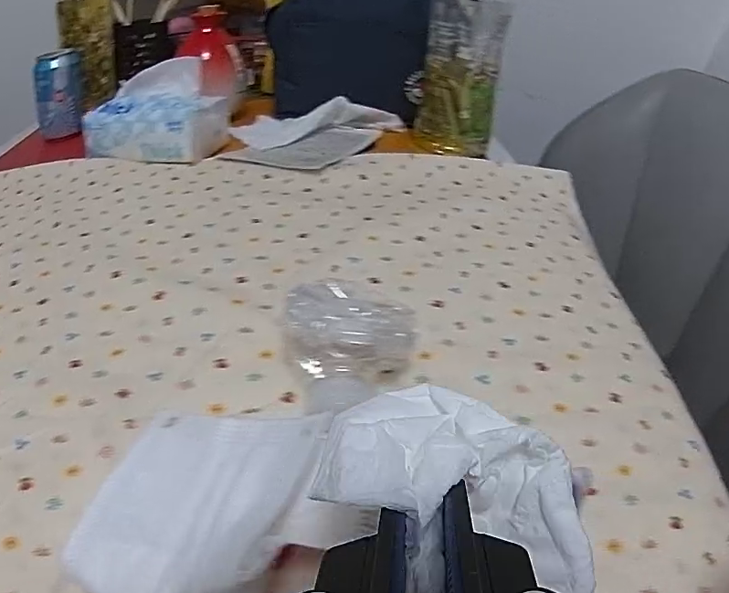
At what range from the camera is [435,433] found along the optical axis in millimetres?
121

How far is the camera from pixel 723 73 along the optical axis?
92.0cm

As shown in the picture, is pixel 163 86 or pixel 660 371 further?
pixel 163 86

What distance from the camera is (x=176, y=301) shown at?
341 millimetres

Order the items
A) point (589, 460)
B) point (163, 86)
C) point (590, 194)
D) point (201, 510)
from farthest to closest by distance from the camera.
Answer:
1. point (590, 194)
2. point (163, 86)
3. point (589, 460)
4. point (201, 510)

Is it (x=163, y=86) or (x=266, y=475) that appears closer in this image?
(x=266, y=475)

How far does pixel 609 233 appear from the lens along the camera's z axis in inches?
24.89

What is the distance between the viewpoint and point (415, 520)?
0.110 metres

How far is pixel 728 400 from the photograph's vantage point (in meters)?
0.507

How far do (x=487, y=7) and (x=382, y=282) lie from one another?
34.7cm

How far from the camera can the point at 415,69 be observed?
2.058 ft

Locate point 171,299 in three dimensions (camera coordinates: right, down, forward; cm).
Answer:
(-12.3, 0.0, 34.2)

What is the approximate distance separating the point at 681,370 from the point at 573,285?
29.9 cm

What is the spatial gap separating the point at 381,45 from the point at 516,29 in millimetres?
436

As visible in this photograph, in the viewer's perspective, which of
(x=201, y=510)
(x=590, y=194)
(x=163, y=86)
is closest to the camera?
(x=201, y=510)

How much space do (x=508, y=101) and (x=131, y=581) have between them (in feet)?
3.319

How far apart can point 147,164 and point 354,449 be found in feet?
1.645

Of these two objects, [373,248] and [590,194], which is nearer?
[373,248]

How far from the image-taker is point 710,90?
561 millimetres

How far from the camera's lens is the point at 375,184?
0.513 m

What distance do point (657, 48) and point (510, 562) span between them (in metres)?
1.135

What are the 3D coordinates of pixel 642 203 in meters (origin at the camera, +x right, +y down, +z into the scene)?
(0.327, -0.118, 0.607)

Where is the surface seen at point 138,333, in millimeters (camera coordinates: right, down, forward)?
(-135, 19, 316)
